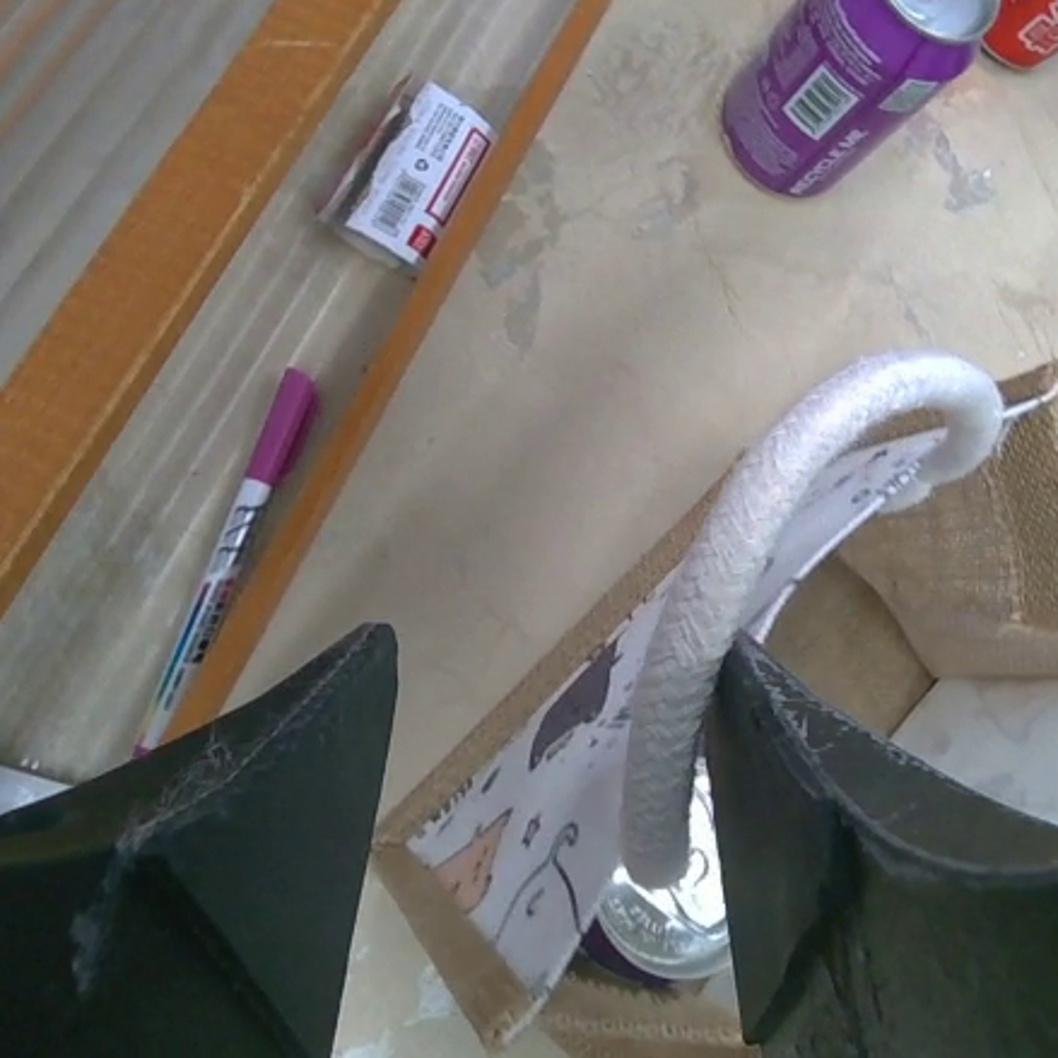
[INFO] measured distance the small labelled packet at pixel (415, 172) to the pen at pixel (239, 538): 14.9 cm
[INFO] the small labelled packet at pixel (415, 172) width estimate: 3.9 cm
